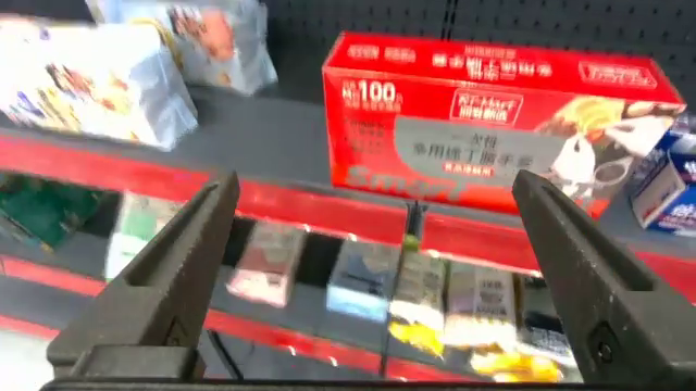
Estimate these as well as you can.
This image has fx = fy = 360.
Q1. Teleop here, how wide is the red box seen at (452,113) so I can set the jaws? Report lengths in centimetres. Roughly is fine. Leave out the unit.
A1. 13

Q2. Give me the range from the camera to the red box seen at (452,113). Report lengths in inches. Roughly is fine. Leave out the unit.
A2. 10

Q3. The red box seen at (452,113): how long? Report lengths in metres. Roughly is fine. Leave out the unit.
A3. 0.23

